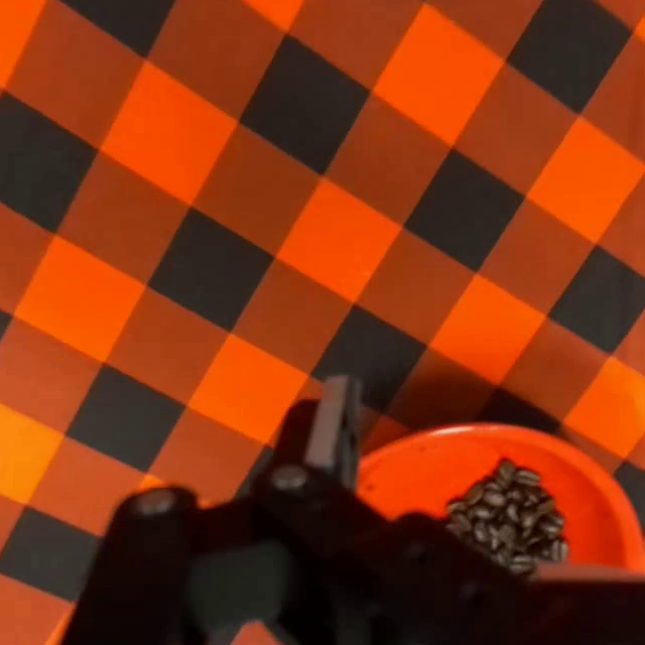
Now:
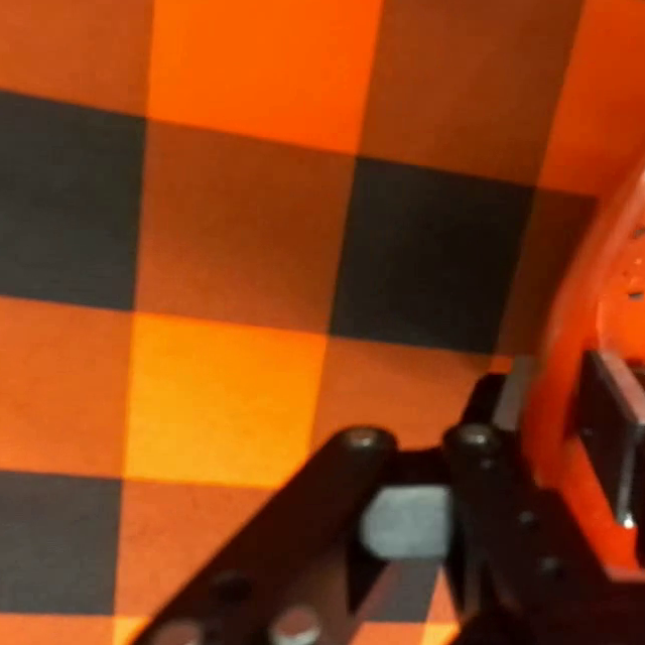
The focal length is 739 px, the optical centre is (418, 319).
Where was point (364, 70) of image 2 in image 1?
[283, 415]
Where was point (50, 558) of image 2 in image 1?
[55, 566]
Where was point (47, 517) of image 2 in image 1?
[64, 547]
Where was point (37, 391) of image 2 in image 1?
[90, 492]
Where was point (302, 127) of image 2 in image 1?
[250, 428]
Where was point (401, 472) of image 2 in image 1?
on the gripper
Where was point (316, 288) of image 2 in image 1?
[230, 490]
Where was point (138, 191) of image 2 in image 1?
[172, 430]
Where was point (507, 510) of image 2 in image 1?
on the gripper
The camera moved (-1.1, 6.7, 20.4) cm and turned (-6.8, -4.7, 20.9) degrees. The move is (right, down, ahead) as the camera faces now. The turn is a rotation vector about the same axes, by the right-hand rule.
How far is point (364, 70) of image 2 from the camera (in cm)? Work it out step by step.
Same point in image 1: (283, 415)
Lens distortion: small
Corrected for the turn = (283, 415) rotated by (6.8, 4.7, -20.9) degrees = (371, 358)
Shift in y = 358 − 70 = 288 px
Pixels from centre = 358 − 319 = 39 px
Depth = (focal length × move down − pixels from centre × move ahead) / shift = (739 × 6.7 − 39 × 20.4) / 288 = (4951.3 − 795.6) / 288 = 4155.7 / 288 = 14.4 cm
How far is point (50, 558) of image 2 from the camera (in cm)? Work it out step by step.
Same point in image 1: (55, 566)
Lens distortion: small
Corrected for the turn = (55, 566) rotated by (6.8, 4.7, -20.9) degrees = (226, 561)
Shift in x = 226 − 50 = 176 px
Pixels from centre = 226 − 418 = -192 px
Depth = (focal length × move right − pixels from centre × move ahead) / shift = (739 × (-1.1) − (-192) × 20.4) / 176 = (-812.9 − (-3916.8)) / 176 = 3103.9 / 176 = 17.6 cm
